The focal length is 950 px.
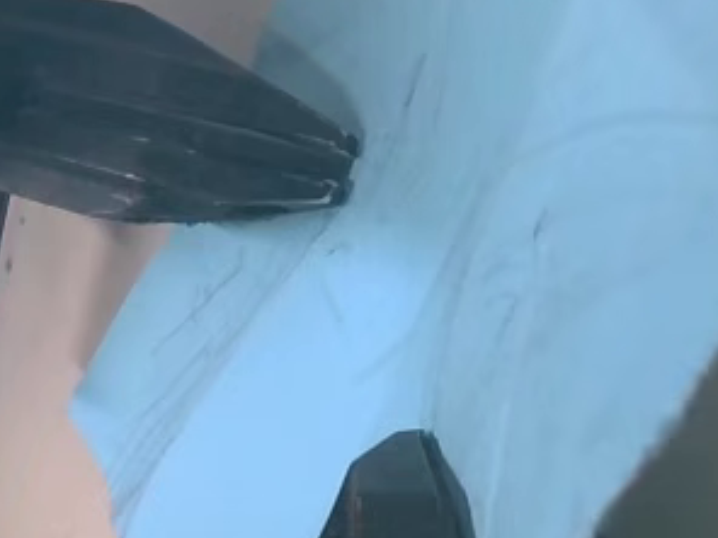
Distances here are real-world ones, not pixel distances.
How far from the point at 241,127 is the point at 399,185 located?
0.089 ft

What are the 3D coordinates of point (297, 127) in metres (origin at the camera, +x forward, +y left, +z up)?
(0.139, 0.009, 0.020)

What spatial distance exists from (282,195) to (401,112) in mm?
22

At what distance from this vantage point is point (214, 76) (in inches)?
5.54

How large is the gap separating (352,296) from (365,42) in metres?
0.039

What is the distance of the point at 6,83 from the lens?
14.9 centimetres

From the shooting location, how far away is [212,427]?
0.147 meters

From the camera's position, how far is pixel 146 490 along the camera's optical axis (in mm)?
162

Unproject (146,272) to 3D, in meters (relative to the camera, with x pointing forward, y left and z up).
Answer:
(0.183, 0.041, -0.001)

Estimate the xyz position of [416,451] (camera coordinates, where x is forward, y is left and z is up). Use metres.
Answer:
(0.080, -0.005, -0.016)

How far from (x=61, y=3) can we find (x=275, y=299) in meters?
0.056

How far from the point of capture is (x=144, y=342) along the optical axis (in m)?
0.175

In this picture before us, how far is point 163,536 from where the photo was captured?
0.154 m

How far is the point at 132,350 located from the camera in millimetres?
179

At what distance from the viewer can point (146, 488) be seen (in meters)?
0.162

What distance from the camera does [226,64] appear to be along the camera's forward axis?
0.463 ft

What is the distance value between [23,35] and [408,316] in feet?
0.251
